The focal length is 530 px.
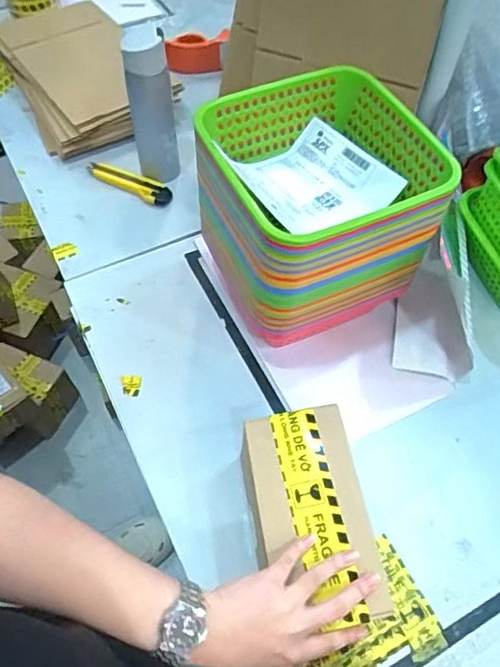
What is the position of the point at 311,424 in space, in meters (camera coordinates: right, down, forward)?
(0.063, 0.093, 0.544)

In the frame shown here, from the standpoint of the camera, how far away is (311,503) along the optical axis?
507 mm

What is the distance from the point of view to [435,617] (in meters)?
0.555

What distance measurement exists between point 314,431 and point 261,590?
16.6 centimetres

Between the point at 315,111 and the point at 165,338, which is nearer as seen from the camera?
the point at 315,111

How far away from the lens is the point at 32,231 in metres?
1.668

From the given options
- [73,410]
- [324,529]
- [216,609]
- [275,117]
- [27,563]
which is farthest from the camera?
[73,410]

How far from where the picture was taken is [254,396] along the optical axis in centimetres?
68.5

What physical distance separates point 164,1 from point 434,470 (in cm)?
115.8

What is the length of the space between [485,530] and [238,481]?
28.5 cm

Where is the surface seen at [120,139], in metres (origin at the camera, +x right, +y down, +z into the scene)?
(-0.219, -0.329, 0.903)

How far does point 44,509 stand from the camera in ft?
1.216

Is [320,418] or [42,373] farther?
[42,373]

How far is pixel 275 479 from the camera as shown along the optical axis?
0.520 metres

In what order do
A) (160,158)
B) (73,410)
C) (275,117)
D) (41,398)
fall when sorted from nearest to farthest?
(275,117) < (160,158) < (41,398) < (73,410)

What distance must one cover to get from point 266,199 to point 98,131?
0.452 metres

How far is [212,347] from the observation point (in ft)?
2.379

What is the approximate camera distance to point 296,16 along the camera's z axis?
2.406 feet

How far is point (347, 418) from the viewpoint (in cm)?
67.2

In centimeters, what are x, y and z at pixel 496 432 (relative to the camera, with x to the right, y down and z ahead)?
(30.6, 12.3, 66.2)

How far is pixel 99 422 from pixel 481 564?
110.9cm

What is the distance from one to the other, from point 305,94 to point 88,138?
16.55 inches
